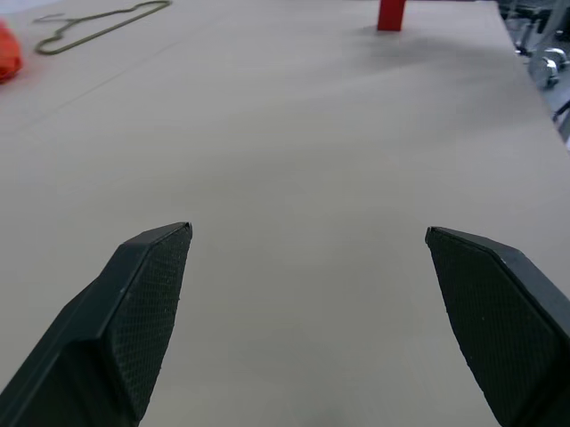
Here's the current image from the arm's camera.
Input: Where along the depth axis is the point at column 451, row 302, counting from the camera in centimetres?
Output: About 8.8 cm.
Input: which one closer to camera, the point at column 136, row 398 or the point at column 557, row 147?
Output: The point at column 136, row 398.
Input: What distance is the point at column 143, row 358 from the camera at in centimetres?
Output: About 6.9 cm.
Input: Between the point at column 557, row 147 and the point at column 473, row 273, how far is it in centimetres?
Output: About 22.6 cm.
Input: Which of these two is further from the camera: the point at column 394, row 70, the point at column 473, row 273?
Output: The point at column 394, row 70.
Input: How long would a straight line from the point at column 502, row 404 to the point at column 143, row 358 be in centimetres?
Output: About 7.0 cm.
